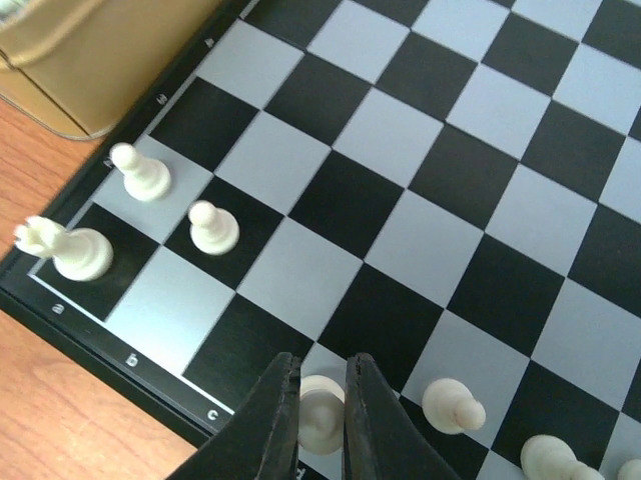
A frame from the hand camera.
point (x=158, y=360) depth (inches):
4.9
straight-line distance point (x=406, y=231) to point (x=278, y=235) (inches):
1.8
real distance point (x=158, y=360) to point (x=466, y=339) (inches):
3.9
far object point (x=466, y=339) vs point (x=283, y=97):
point (x=283, y=97)
